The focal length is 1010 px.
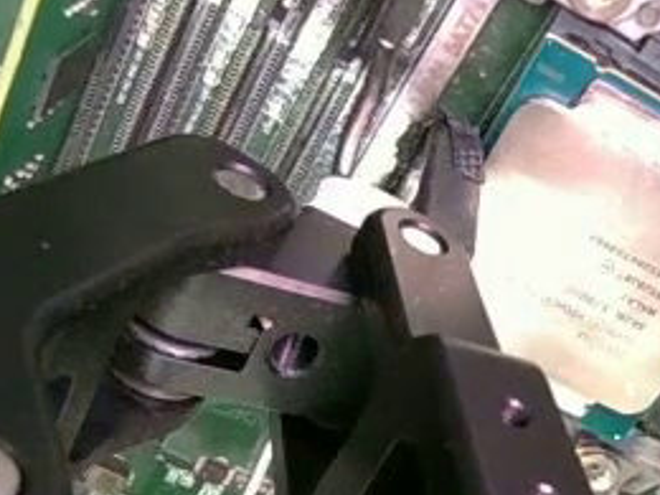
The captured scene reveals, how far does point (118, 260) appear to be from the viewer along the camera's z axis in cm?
9.3

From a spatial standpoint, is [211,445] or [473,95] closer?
[473,95]

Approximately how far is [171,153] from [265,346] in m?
0.02

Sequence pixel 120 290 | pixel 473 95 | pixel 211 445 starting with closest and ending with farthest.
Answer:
1. pixel 120 290
2. pixel 473 95
3. pixel 211 445

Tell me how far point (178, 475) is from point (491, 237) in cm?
8.5

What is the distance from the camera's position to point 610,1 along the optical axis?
12.9 centimetres

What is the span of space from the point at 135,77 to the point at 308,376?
2.42 inches

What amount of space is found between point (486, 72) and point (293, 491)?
0.218 feet

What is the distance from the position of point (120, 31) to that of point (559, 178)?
0.07 m

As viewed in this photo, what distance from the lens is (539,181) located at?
5.62 inches

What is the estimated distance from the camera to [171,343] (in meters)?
0.11

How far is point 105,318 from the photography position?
0.09 m

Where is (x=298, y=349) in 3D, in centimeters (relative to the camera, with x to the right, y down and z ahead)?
(-0.3, 1.1, 11.3)

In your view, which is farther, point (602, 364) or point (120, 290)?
point (602, 364)

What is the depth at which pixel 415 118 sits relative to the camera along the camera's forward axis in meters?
0.15

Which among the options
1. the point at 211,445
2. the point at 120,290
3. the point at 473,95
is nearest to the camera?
the point at 120,290

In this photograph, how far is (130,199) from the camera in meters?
0.10

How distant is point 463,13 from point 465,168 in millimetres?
22

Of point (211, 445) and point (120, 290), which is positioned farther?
point (211, 445)

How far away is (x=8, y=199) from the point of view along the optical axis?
9.5cm

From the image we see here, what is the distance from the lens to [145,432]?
0.11 m

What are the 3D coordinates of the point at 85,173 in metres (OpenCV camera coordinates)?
(-0.023, -0.007, 0.103)

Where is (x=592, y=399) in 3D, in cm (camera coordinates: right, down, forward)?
(4.2, 2.4, 15.7)
